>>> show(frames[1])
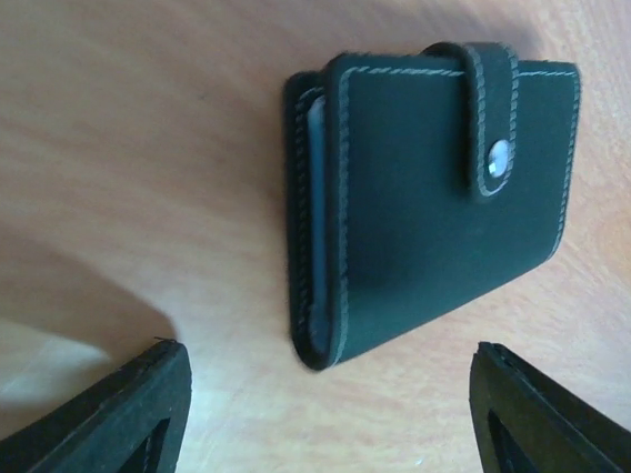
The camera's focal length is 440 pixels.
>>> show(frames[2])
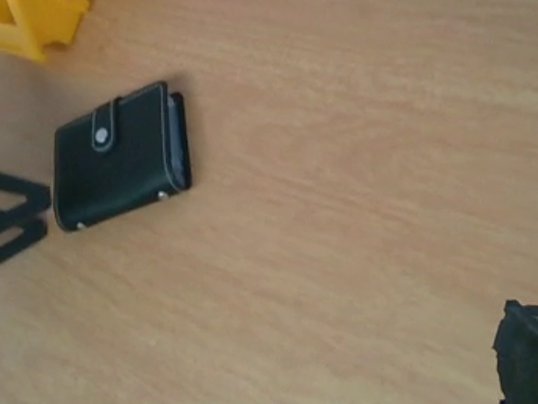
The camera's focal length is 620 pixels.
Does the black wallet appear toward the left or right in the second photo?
left
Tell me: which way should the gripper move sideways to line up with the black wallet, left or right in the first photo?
right
